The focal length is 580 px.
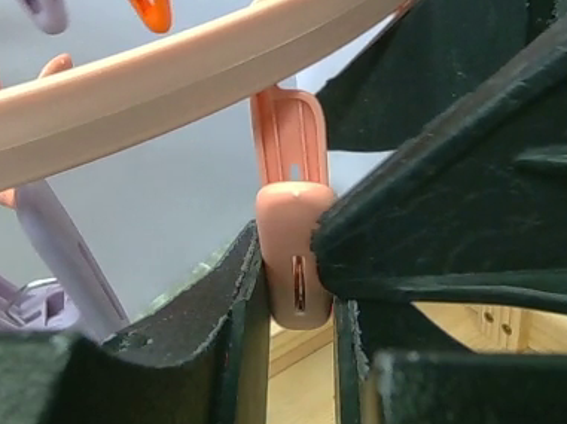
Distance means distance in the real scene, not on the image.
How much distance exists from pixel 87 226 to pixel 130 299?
0.102 metres

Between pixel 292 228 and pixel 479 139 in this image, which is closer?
pixel 479 139

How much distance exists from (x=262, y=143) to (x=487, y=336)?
479mm

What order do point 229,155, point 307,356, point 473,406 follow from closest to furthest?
point 473,406, point 307,356, point 229,155

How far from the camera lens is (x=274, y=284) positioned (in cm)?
11.9

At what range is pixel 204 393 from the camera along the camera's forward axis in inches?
2.61

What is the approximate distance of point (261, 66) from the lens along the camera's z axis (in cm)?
10.6

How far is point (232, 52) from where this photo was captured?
0.336ft

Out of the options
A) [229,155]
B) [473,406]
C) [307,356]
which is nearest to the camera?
[473,406]

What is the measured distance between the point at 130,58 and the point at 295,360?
481 millimetres

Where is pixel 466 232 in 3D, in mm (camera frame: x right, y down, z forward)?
(28, 3, 87)

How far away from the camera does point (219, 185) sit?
0.716 metres

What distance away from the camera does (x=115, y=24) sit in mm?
558

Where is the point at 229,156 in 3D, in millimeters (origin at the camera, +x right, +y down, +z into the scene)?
(-65, -68, 721)

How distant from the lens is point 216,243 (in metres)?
0.730

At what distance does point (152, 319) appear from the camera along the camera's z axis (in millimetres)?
89

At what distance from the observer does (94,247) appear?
1.921ft

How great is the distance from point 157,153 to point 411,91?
51.1 cm

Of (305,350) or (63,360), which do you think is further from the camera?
(305,350)

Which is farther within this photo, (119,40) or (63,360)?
(119,40)

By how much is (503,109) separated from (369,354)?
3.7 centimetres

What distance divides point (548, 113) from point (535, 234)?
0.019 metres

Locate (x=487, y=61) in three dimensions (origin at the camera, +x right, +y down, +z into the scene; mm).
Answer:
(53, -39, 144)
